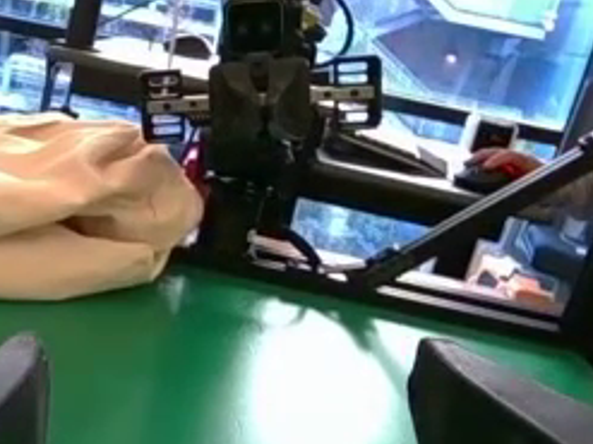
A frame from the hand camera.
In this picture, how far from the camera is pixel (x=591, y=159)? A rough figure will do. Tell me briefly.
Roughly 80 centimeters.
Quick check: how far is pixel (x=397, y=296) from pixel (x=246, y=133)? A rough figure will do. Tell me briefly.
I'd say 30 centimeters.
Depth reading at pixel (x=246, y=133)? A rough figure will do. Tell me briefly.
Pixel (x=246, y=133) sits about 59 centimeters away.
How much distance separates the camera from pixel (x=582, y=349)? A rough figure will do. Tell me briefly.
Looks like 83 centimeters.
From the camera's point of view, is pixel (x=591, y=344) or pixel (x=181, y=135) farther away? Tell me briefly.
It would be pixel (x=591, y=344).
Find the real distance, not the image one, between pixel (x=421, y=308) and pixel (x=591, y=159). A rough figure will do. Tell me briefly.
About 21 centimeters apart.
